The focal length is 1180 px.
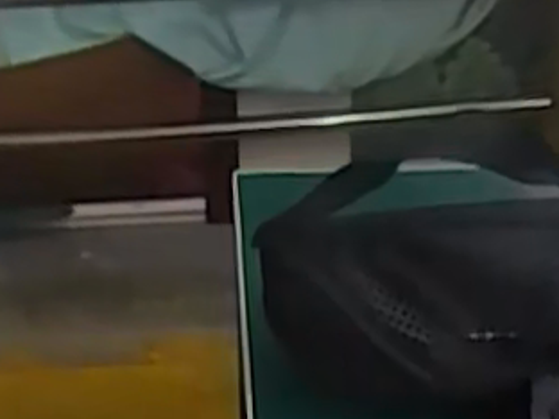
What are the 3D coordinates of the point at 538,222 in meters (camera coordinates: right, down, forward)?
(0.101, 0.005, 0.469)

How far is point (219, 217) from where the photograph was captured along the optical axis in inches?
69.24

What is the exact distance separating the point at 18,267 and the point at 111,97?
0.316m

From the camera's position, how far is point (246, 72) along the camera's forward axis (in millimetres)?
1588

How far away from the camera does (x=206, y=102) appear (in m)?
1.622

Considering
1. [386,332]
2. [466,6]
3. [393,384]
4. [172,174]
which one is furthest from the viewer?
[172,174]

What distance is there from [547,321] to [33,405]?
4.580ft

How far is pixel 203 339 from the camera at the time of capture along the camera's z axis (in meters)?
1.756

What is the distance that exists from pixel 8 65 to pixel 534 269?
1.214 meters

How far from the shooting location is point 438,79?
1625 mm

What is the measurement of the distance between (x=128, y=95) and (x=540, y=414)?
1201mm

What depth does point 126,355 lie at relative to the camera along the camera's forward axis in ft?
5.824

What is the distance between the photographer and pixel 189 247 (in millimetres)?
1710

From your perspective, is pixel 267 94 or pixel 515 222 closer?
pixel 515 222

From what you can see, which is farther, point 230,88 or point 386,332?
point 230,88

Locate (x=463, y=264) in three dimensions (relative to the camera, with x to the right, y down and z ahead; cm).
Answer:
(7.2, 2.1, 46.7)

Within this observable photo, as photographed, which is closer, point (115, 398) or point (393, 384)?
point (393, 384)

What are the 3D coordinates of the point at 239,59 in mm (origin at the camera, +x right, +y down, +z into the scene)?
(-54, -202, 1583)

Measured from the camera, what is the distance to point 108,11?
1526 mm

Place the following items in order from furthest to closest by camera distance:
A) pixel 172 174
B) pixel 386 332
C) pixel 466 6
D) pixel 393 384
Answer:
pixel 172 174
pixel 466 6
pixel 393 384
pixel 386 332

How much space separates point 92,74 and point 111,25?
0.076 m

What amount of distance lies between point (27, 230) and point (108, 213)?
0.400 ft

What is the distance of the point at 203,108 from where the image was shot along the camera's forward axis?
162.6cm
